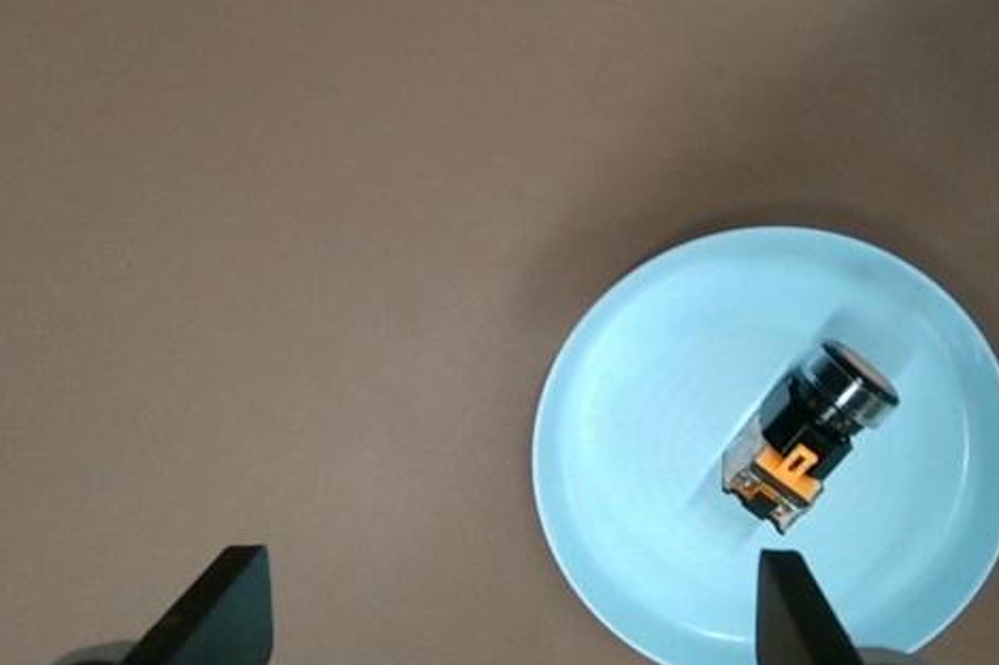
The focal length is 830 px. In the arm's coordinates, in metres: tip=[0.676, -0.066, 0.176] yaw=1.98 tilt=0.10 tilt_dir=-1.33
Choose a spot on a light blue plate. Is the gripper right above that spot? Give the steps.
Light blue plate: pixel (657, 378)
Going straight down, the gripper lands at: (583, 407)
Error right in the image ~ 0.030 m
Error up in the image ~ 0.011 m
Image right, in the arm's axes = (cos(yaw), sin(yaw)) = (cos(1.98), sin(1.98)) = (-0.398, 0.917)
Image up, in the arm's axes = (-sin(yaw), cos(yaw)) = (-0.917, -0.398)
Move = error right * image right + error up * image up = 0.030 * (-0.398, 0.917) + 0.011 * (-0.917, -0.398) = (-0.022, 0.023) m
Target = tip + move = (0.676, -0.066) + (-0.022, 0.023) = (0.654, -0.043) m
Length of the move = sqrt((-0.022)**2 + 0.023**2) = 0.032 m
Lined up (within 0.02 m)? 0.032 >= 0.02, so no
